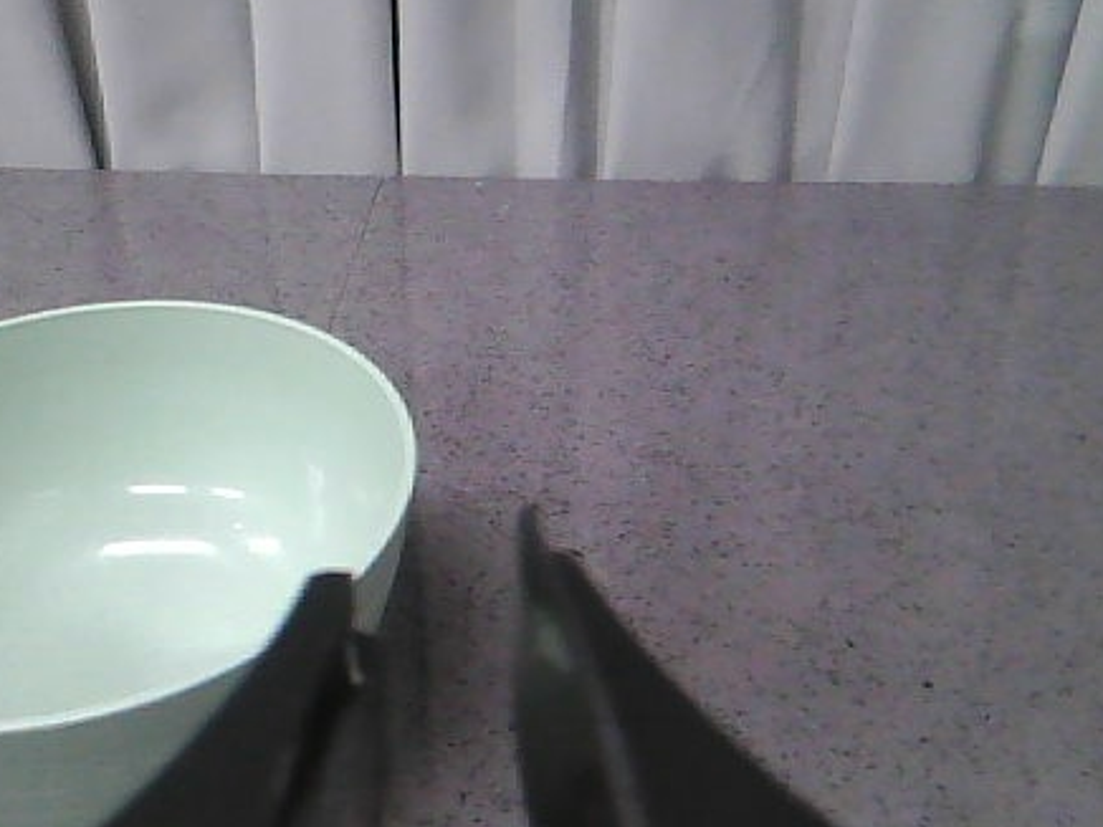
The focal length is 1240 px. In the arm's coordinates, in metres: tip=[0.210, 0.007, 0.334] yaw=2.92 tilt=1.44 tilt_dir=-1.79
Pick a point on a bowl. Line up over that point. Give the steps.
Bowl: pixel (51, 547)
Spot straight below the gripper: below the image
Gap right in the image ≈ -0.146 m
Gap up in the image ≈ 0.265 m
Image right, in the arm's axes = (cos(yaw), sin(yaw)) = (cos(2.92), sin(2.92)) = (-0.976, 0.220)
Image up, in the arm's axes = (-sin(yaw), cos(yaw)) = (-0.220, -0.976)
Move = gap right · image right + gap up · image up = -0.146 · (-0.976, 0.220) + 0.265 · (-0.220, -0.976) = (0.084, -0.291) m
Goal = tip + move = (0.210, 0.007) + (0.084, -0.291) = (0.294, -0.284) m
Length of the move = √(0.084² + (-0.291)²) = 0.303 m
Lined up before moving (within 0.02 m)? 0.303 ≥ 0.02, so no
